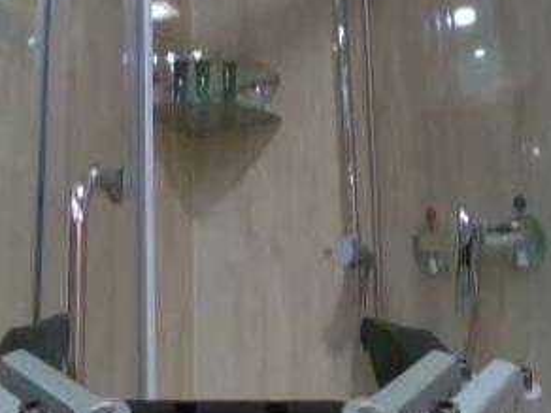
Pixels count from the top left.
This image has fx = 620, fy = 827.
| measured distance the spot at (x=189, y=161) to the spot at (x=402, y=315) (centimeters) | 48.1 |
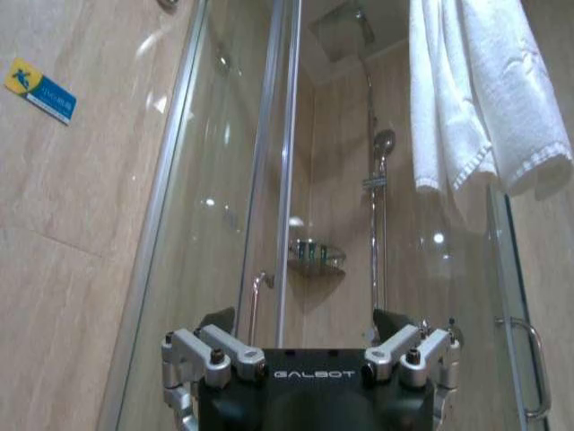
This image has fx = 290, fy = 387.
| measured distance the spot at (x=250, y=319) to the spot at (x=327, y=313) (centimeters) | 83.9 |
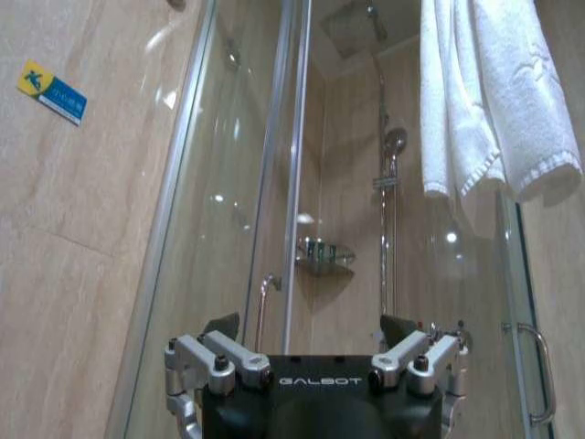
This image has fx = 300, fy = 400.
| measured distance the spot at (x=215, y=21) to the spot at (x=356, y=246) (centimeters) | 87.8 |
